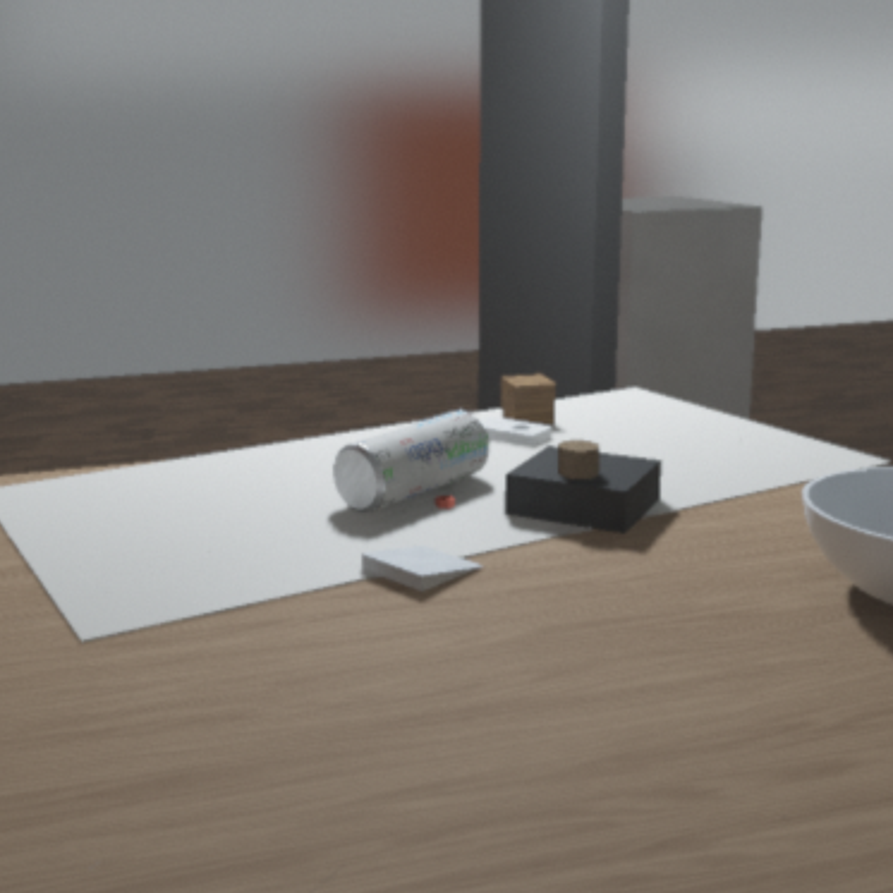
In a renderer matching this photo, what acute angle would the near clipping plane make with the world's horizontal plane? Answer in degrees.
74
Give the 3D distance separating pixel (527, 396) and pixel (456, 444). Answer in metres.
0.21
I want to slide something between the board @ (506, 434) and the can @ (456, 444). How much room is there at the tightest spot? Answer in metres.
0.10
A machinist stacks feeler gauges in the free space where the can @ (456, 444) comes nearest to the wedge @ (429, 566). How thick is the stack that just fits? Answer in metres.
0.06
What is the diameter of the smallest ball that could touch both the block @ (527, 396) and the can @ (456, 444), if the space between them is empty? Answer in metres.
0.14
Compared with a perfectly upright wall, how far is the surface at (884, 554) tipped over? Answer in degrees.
14
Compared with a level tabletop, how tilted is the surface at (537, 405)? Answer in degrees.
90
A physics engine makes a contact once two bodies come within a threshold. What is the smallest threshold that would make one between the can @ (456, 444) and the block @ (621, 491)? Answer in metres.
0.04
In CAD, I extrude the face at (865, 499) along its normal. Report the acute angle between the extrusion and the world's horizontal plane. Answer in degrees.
22
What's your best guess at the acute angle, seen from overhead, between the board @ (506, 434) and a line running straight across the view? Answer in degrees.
34
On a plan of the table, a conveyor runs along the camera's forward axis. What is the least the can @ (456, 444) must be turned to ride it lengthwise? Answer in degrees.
40
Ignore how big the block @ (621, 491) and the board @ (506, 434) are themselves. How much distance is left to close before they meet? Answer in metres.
0.10
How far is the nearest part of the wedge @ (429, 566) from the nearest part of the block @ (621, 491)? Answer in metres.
0.09
